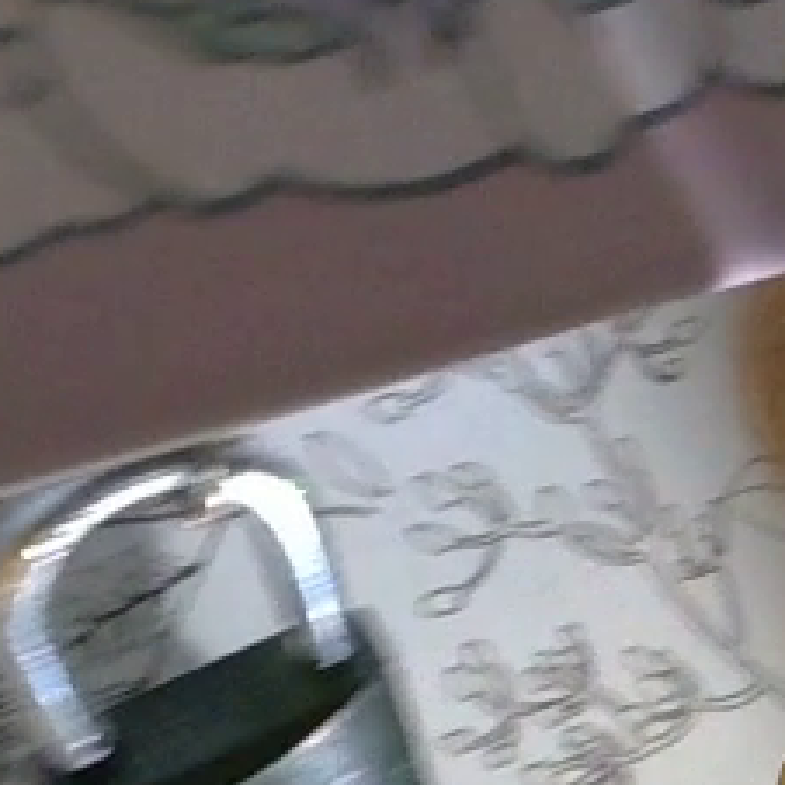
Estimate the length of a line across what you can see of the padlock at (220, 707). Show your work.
Real size ≈ 3.1 cm
Endpoints: (43, 768), (378, 654)
Size in the image = √((378 - 43)² + (768 - 654)²) = 354 px
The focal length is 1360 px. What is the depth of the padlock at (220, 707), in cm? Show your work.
Distance from the camera = focal length · real size / size in the image = 1360 · 3.1 / 354 = 11.9 cm
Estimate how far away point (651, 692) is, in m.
0.17
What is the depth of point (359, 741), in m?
0.12
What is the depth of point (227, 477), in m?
0.14
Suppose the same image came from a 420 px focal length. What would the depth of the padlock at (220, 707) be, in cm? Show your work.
Distance from the camera = focal length · real size / size in the image = 420 · 3.1 / 354 = 3.7 cm
